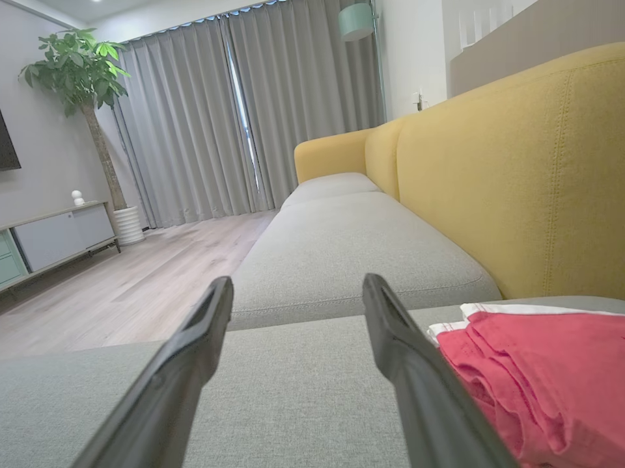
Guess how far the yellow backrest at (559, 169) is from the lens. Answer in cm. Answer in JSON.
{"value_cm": 47.9}
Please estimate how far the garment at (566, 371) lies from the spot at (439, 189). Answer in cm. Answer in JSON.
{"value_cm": 79.2}
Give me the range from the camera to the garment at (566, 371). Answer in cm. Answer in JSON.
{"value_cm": 19.5}
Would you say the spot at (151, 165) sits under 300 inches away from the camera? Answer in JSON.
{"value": true}
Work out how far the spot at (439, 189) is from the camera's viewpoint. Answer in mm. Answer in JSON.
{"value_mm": 933}
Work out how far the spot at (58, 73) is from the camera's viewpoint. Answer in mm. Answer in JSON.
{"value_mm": 2599}
